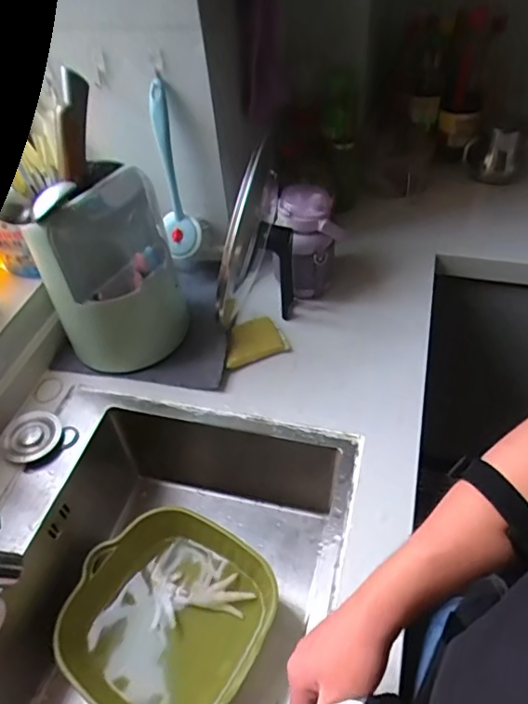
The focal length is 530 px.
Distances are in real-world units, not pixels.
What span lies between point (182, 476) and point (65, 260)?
38.6 cm

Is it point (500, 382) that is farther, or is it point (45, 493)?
point (500, 382)

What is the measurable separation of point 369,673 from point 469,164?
0.854m

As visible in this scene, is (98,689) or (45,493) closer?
(98,689)

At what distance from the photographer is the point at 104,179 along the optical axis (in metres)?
0.691

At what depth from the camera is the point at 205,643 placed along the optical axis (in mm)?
708

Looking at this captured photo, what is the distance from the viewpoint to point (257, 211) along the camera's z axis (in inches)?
29.56

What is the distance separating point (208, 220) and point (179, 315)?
0.175 meters

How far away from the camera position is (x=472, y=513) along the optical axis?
395 mm

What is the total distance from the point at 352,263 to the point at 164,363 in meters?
0.357

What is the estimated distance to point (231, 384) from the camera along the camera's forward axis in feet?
2.506

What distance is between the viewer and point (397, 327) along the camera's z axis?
0.855 metres

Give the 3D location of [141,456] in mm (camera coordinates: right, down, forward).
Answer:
(-194, 166, 835)

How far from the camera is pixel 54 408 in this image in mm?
773

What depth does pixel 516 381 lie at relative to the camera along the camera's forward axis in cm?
110.3

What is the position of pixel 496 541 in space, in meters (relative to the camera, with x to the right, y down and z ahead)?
(0.170, 0.138, 0.384)

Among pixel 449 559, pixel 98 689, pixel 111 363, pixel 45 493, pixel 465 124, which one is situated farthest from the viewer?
pixel 465 124

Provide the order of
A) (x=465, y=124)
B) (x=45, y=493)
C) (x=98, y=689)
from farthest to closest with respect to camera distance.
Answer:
(x=465, y=124), (x=45, y=493), (x=98, y=689)

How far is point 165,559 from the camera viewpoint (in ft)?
2.532

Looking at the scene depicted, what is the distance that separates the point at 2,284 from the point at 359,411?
55.5 cm

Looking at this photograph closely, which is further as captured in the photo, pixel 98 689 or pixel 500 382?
pixel 500 382

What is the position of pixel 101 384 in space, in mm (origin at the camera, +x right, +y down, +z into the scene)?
(-243, 48, 789)

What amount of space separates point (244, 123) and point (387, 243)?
328 mm
